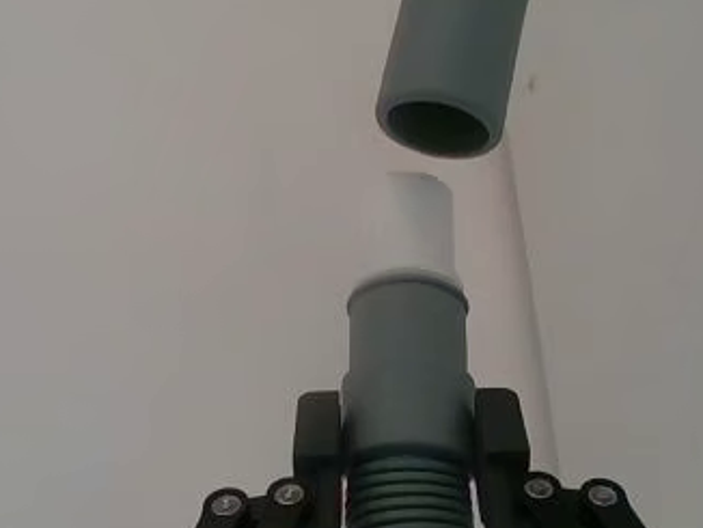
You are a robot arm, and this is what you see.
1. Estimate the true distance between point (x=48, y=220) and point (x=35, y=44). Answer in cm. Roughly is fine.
10 cm
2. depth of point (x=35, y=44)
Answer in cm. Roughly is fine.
47 cm
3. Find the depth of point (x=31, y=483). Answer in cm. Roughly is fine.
38 cm
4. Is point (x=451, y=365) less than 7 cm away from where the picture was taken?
no
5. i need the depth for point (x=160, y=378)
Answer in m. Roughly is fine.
0.42 m
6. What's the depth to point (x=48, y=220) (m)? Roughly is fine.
0.43 m
